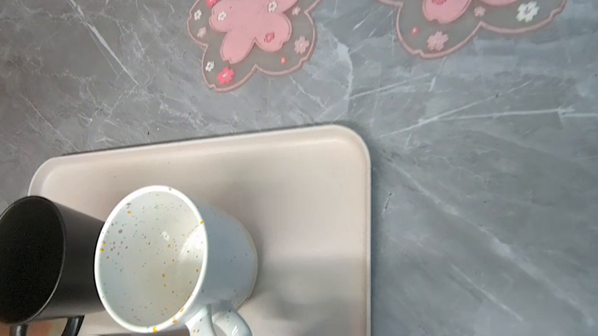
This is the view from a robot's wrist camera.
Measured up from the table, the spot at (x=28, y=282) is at 8 cm.
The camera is 29 cm above the table.
